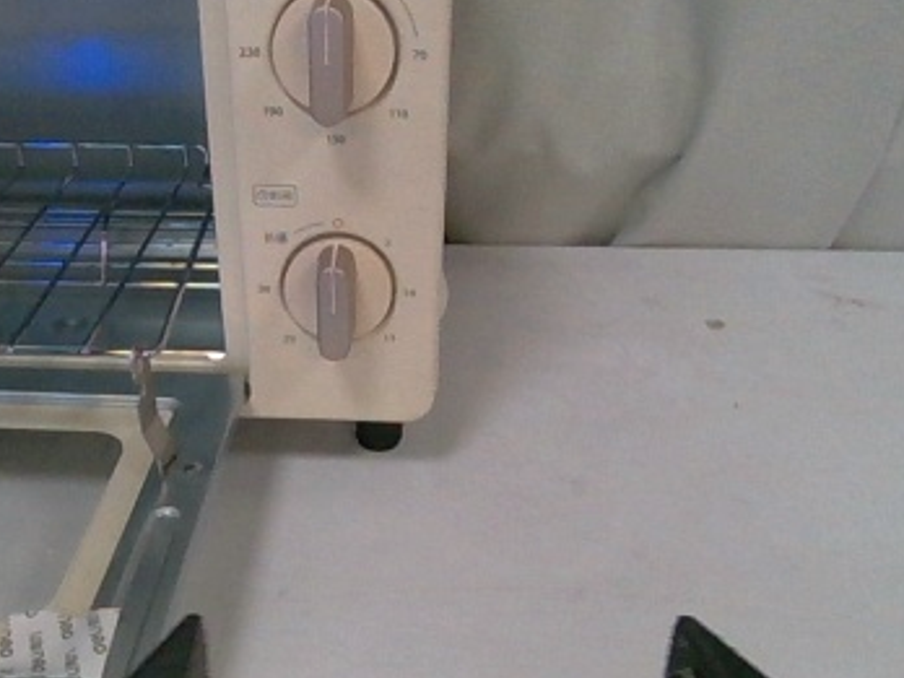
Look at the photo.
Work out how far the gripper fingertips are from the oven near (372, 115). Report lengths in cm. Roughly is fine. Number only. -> 23
